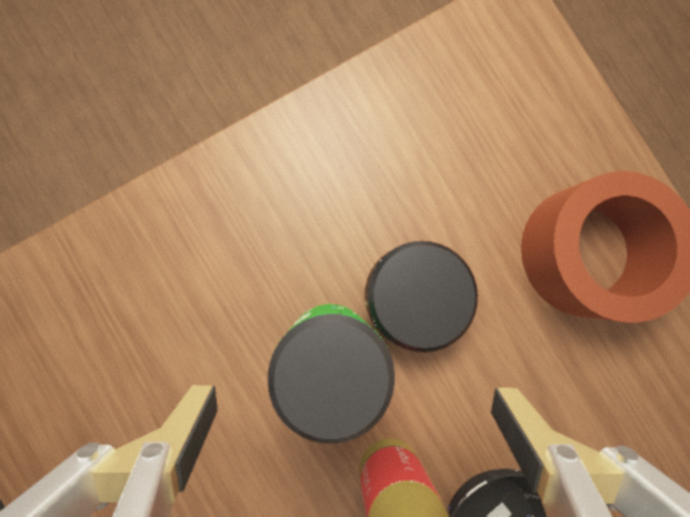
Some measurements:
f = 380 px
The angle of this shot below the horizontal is 85 degrees.
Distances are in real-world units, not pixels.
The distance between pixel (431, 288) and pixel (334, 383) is 4.9 inches.
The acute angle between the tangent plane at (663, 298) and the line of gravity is 90 degrees.
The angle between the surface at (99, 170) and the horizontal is 0 degrees.
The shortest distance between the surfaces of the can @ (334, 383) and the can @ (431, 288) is 0.2 inches.
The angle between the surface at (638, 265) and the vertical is 0 degrees.
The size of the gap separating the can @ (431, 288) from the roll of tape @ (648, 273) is 2.2 inches.
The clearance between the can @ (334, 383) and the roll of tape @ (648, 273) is 5.7 inches.
